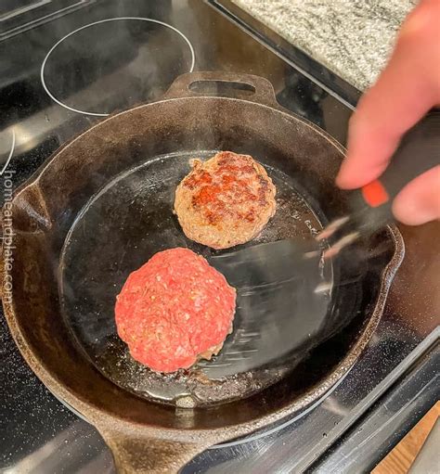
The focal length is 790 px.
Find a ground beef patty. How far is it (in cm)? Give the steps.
Pixel: (174, 311)
Endpoints: (135, 359), (211, 266)
Apparent span = √((211 − 135)² + (359 − 266)²) = 120 px
Real span ≈ 9.0 cm
Depth = focal length × real span ÷ apparent span = 790 × 9.0 ÷ 120 = 59.2 cm
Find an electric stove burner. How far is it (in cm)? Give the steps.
Pixel: (115, 65)
Endpoints: (43, 82), (191, 44)
Apparent span = √((191 − 43)² + (82 − 44)²) = 153 px
Real span ≈ 15.6 cm
Depth = focal length × real span ÷ apparent span = 790 × 15.6 ÷ 153 = 80.5 cm
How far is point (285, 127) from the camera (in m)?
0.690
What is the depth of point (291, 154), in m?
0.704
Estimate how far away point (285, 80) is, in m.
0.774
